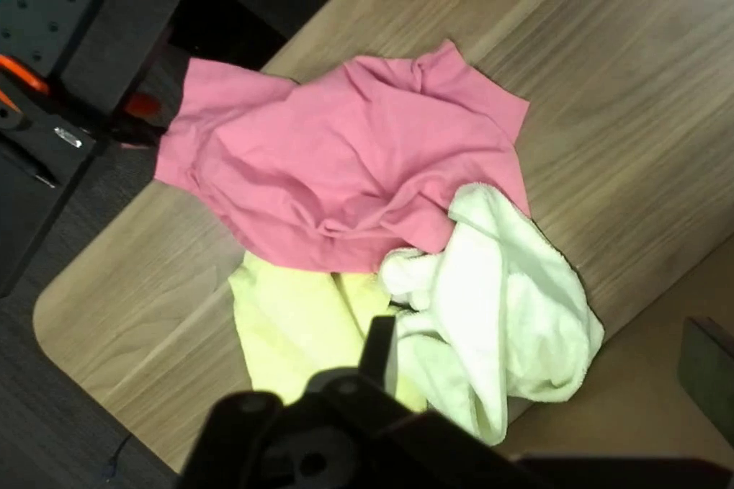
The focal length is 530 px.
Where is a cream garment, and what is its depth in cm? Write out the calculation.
Pixel: (500, 332)
Edges: (427, 254), (561, 400)
Span in the image = √((561 − 427)² + (400 − 254)²) = 198 px
Physical span ≈ 17.3 cm
Depth = focal length × physical span ÷ span in the image = 530 × 17.3 ÷ 198 = 46.3 cm
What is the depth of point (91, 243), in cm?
47.6
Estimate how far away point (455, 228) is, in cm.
41.5
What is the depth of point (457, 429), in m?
0.094
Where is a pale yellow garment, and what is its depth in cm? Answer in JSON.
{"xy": [305, 310], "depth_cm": 44.1}
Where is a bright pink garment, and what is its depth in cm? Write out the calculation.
Pixel: (328, 163)
Edges: (155, 174), (514, 149)
Span in the image = √((514 − 155)² + (174 − 149)²) = 360 px
Physical span ≈ 31.0 cm
Depth = focal length × physical span ÷ span in the image = 530 × 31.0 ÷ 360 = 45.6 cm
